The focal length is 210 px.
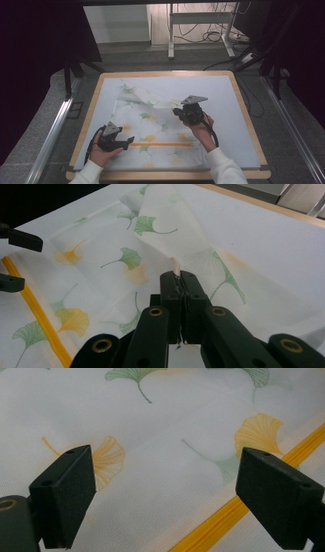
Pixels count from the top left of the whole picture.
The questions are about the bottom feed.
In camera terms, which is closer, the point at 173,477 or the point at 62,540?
the point at 62,540

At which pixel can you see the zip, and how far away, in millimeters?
[238,509], 131 millimeters

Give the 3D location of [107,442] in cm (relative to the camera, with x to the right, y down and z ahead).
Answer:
(-3.9, -1.2, 14.9)

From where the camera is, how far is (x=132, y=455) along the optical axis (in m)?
0.145

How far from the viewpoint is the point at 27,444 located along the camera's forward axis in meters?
0.141

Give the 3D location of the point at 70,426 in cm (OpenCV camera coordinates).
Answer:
(-6.7, -2.4, 15.3)

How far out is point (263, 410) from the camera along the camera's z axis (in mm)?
181

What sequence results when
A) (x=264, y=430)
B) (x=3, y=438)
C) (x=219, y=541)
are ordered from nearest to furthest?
1. (x=219, y=541)
2. (x=3, y=438)
3. (x=264, y=430)

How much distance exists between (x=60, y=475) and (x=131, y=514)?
66 mm

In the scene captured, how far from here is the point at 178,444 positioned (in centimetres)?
15.4

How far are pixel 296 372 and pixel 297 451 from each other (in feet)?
0.325

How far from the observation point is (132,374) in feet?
0.629

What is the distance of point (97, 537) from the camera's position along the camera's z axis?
4.46 inches

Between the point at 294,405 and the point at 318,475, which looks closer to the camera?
the point at 318,475

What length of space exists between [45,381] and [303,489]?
195 mm

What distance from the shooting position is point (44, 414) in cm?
15.7

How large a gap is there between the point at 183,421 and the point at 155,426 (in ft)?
0.075

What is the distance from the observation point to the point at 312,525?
6.7 centimetres
